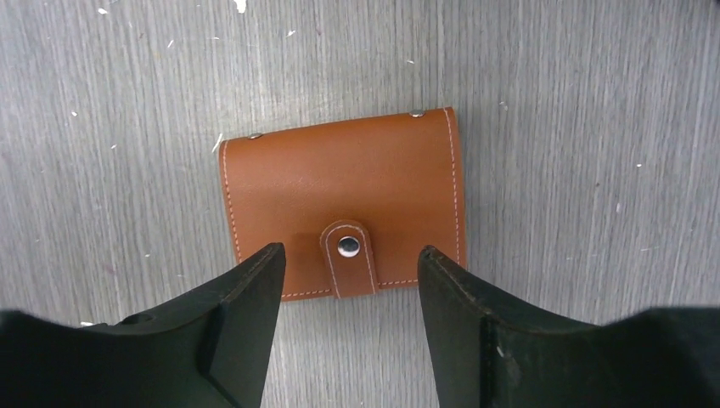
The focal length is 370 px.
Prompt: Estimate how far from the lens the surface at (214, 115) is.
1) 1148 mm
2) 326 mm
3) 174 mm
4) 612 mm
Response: 3

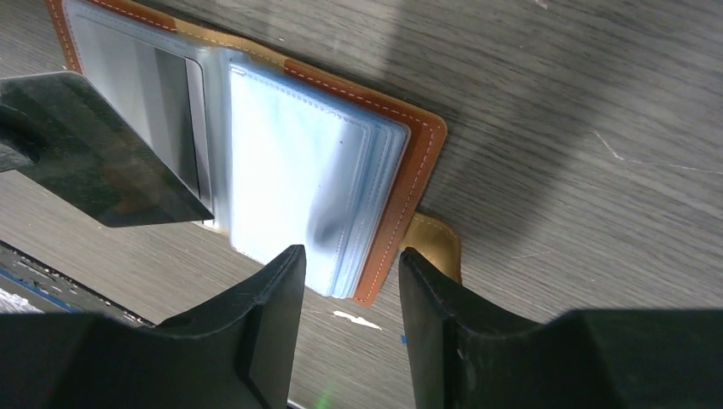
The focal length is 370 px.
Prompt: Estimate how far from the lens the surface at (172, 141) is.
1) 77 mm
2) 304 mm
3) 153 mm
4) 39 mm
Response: 3

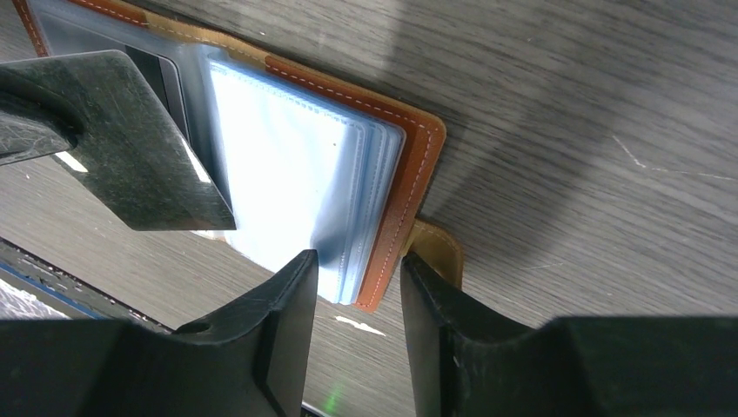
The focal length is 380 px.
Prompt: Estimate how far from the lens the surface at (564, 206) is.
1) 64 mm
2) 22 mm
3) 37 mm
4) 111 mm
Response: 4

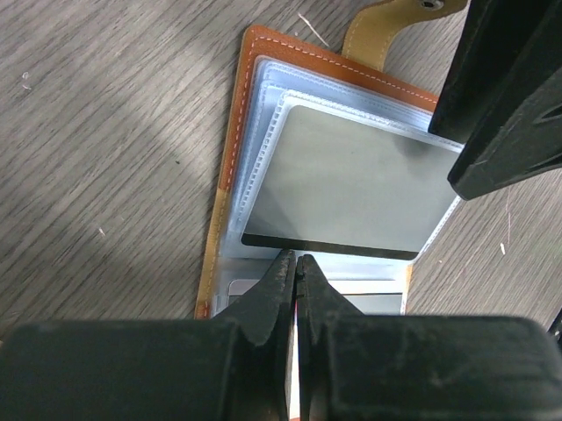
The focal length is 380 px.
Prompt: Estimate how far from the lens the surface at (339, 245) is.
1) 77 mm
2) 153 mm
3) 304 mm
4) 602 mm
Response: 2

